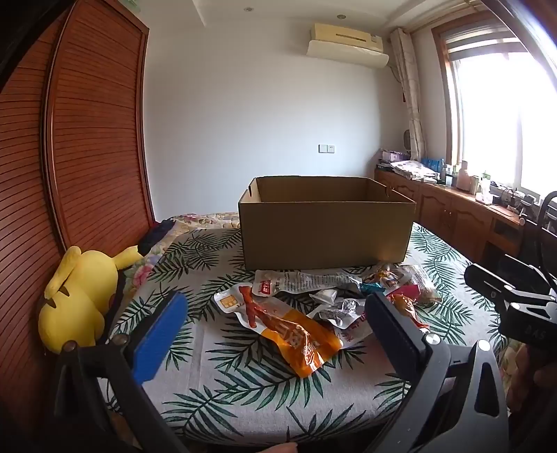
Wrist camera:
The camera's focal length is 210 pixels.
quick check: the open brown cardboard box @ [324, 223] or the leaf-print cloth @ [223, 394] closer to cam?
The nearer one is the leaf-print cloth.
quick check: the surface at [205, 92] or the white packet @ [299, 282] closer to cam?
The nearer one is the white packet @ [299, 282].
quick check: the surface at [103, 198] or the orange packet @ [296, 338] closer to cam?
The nearer one is the orange packet @ [296, 338].
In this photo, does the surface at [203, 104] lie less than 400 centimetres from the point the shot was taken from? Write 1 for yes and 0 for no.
1
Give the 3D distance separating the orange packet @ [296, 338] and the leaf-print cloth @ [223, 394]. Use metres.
The distance is about 0.100 metres.
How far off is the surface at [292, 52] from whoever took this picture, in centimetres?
It's 163.0 centimetres away.
